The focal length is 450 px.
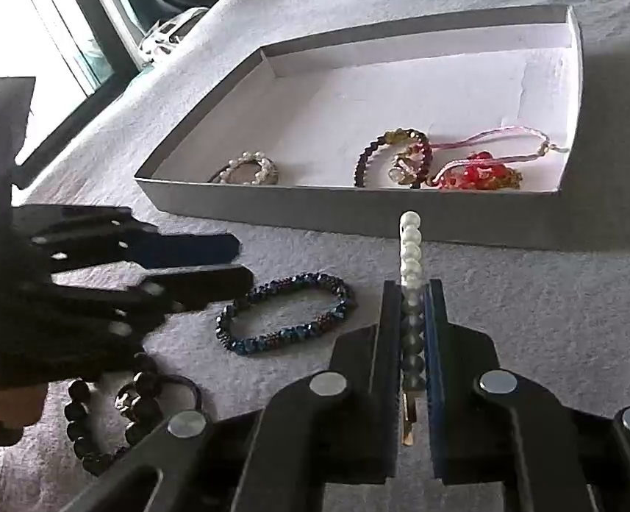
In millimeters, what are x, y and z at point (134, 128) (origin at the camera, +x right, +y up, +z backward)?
(-223, 142, -499)

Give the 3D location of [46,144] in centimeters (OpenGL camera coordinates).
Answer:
(-132.9, 46.4, -187.2)

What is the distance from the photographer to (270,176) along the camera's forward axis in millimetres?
302

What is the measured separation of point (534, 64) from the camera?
267 mm

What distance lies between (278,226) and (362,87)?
0.484 ft

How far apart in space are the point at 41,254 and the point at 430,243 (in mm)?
197

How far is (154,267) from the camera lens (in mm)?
233

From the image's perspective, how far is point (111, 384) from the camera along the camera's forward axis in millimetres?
247

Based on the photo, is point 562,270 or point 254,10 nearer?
point 562,270

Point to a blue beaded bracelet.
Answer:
(289,312)

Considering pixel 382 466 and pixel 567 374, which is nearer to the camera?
pixel 382 466

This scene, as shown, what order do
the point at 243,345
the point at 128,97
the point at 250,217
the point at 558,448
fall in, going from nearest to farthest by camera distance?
the point at 558,448 < the point at 243,345 < the point at 250,217 < the point at 128,97

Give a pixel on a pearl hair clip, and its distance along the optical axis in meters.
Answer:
(412,249), 0.131 meters

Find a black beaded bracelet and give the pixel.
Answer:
[109, 411]

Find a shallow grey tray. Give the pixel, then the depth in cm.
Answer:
[340,212], 22.7 cm

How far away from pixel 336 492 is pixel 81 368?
0.347ft

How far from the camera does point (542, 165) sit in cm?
20.9

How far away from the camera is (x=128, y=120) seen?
0.518m

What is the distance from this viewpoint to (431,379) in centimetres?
8.6

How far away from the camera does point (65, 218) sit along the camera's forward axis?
0.226 m

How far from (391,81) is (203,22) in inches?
20.34
